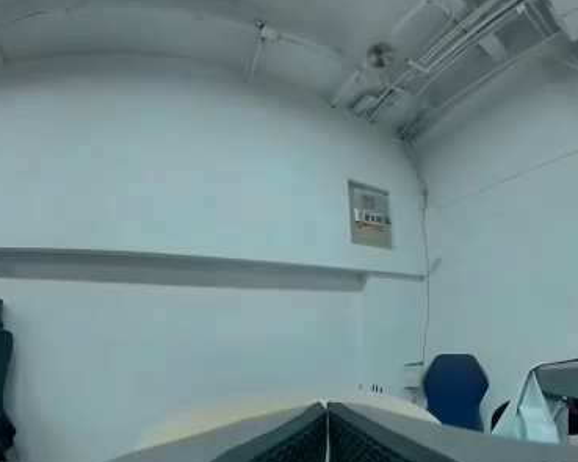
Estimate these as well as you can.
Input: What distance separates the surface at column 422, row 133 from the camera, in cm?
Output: Approximately 223.5 cm.
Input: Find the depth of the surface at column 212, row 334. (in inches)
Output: Somewhere near 50.6 in.
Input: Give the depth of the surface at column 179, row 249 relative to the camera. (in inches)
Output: Depth: 49.0 in.
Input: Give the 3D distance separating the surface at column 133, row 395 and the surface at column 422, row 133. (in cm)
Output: Approximately 319.0 cm.
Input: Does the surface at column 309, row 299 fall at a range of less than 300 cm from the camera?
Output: Yes.
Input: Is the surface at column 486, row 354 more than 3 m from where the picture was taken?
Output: No.
